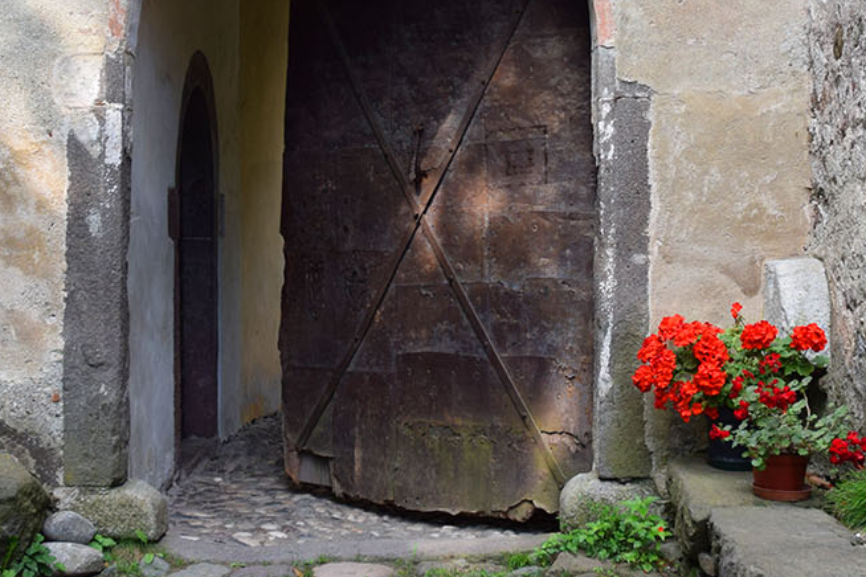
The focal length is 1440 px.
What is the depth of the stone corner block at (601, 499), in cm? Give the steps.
Endpoints: (558, 514), (652, 482)
Actual span ≈ 33.2 cm
Apparent span = √((652 − 558)² + (514 − 482)²) = 99 px
Depth = focal length × actual span / apparent span = 1440 × 33.2 / 99 = 482.9 cm
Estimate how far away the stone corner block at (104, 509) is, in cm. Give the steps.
Endpoints: (56, 508), (167, 508)
Actual span ≈ 36.8 cm
Apparent span = 167 − 56 = 111 px
Depth = focal length × actual span / apparent span = 1440 × 36.8 / 111 = 477.4 cm
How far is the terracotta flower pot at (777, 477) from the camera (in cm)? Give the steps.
Endpoints: (752, 488), (811, 488)
Actual span ≈ 16.8 cm
Apparent span = 811 − 752 = 59 px
Depth = focal length × actual span / apparent span = 1440 × 16.8 / 59 = 410.0 cm
